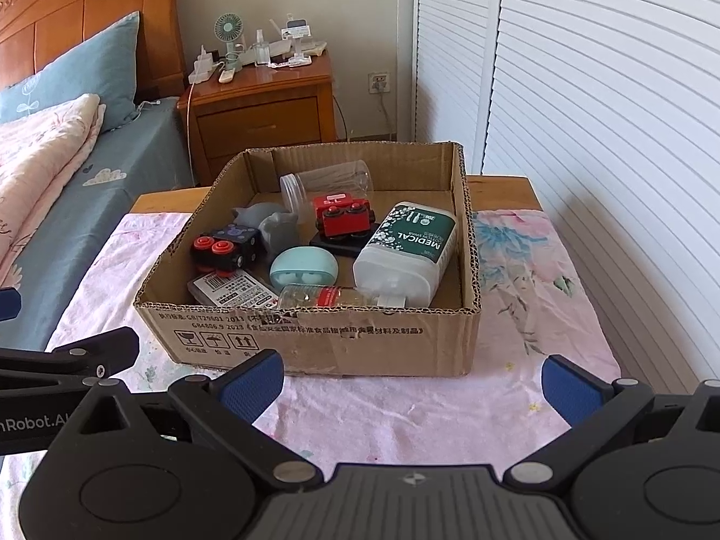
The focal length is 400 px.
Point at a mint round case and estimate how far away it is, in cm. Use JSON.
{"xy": [304, 268], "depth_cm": 32.6}
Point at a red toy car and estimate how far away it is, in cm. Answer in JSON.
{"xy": [342, 217], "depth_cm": 35.5}
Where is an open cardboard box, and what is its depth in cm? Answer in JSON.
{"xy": [320, 335], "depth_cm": 25.5}
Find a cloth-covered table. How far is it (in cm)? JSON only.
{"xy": [536, 271], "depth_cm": 37.7}
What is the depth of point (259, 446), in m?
0.06
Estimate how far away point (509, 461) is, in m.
0.24
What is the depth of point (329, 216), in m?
0.35
